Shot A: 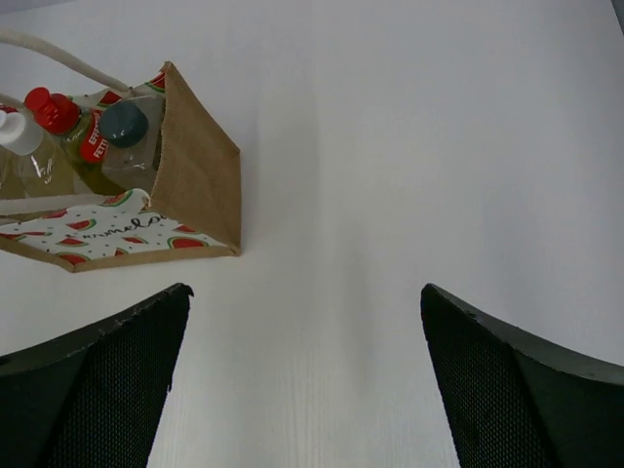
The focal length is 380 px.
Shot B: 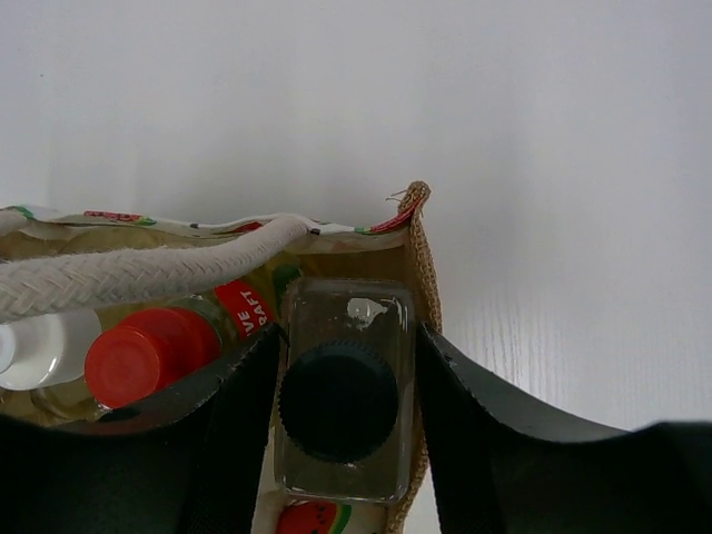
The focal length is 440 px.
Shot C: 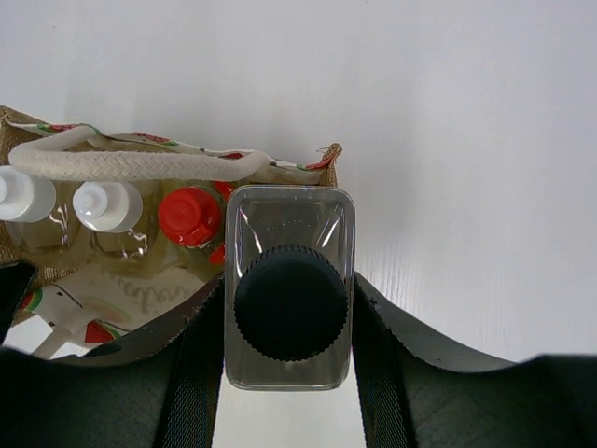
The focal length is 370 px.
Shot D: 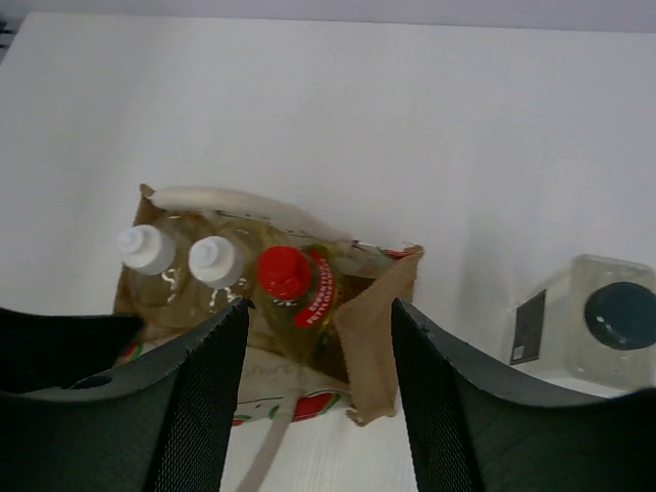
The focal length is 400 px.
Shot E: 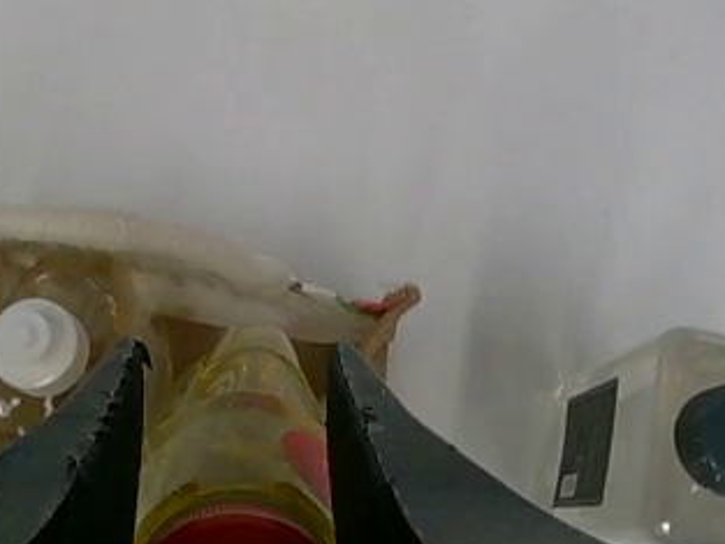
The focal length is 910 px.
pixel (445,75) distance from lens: 52 cm
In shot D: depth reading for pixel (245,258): 26 cm
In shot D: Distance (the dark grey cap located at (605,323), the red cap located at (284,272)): 17 cm
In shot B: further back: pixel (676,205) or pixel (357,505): Pixel (676,205)
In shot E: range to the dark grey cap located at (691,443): 30 cm
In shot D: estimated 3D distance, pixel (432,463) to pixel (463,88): 47 cm
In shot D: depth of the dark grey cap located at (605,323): 21 cm
